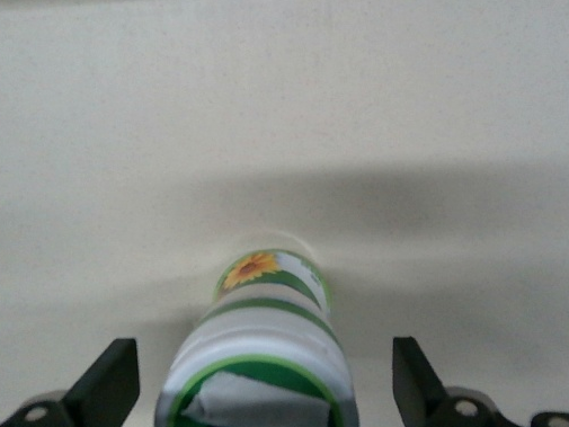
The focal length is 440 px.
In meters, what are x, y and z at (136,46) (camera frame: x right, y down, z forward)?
(-0.061, -0.069, 0.177)

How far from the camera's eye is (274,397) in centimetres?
11.4

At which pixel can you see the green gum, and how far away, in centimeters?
(261, 383), 11.3 centimeters

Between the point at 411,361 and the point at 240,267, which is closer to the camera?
the point at 411,361

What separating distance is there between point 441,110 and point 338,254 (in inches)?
2.98

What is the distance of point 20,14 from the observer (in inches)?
6.91

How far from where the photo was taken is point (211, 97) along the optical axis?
7.13 inches

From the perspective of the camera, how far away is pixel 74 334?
0.670 feet

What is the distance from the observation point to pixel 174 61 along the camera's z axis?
7.02 inches

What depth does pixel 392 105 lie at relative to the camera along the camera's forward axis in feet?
0.590

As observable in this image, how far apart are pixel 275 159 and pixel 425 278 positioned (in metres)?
0.086

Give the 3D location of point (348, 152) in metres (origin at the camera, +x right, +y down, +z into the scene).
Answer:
(0.028, -0.026, 0.185)

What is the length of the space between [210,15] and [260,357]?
0.135 meters

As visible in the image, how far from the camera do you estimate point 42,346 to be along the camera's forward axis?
0.675 ft

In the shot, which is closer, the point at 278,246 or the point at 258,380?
the point at 258,380

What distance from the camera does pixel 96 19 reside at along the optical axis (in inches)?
6.91

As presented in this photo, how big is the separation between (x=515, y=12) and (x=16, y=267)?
242 mm

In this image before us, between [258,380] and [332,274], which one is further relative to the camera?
[332,274]
